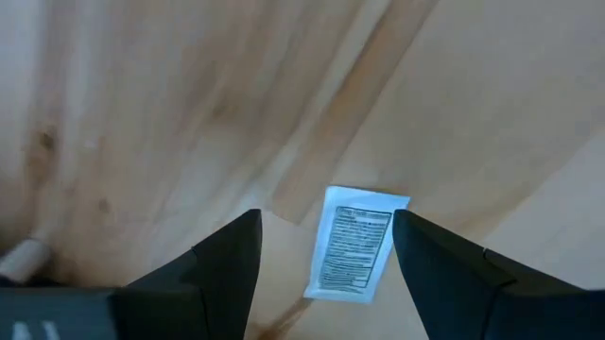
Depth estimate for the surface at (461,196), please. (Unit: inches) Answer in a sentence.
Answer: Measured from the camera, the surface at (461,196) is 5.0 in away.
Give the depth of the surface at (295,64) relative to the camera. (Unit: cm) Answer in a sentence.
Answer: The range from the camera to the surface at (295,64) is 9.8 cm.
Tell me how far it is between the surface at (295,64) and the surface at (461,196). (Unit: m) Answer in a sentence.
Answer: The distance separating the surface at (295,64) and the surface at (461,196) is roughly 0.086 m.
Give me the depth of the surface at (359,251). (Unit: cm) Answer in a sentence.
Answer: In camera coordinates, the surface at (359,251) has a depth of 13.5 cm.
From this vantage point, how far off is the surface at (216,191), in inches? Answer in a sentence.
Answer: The surface at (216,191) lies at roughly 4.6 in from the camera.
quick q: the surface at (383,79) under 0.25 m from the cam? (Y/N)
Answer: Y.
